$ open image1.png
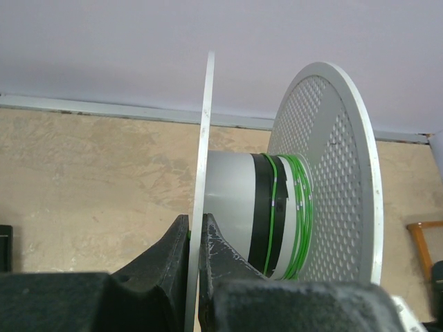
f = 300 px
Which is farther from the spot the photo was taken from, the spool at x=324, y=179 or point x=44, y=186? point x=44, y=186
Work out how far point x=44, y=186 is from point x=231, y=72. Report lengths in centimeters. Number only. 36.6
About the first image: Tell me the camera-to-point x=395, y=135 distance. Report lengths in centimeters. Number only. 78.4
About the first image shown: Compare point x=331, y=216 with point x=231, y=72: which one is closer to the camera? point x=331, y=216
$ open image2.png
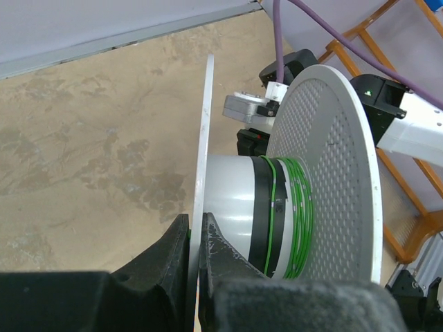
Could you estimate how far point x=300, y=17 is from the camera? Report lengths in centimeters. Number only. 78.0
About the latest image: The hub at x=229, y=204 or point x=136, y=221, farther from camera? point x=136, y=221
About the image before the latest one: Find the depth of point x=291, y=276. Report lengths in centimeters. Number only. 16.7
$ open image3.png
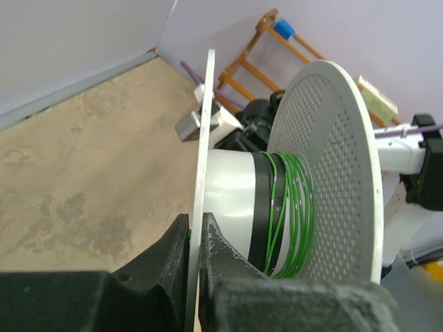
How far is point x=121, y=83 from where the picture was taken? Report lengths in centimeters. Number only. 74.8
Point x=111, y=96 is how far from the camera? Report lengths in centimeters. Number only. 70.7
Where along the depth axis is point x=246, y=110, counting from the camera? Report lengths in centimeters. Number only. 44.9
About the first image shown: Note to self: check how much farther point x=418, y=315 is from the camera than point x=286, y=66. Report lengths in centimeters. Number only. 9.0
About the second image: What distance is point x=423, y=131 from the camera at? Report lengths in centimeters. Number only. 32.3
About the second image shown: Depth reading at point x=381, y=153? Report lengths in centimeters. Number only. 77.6
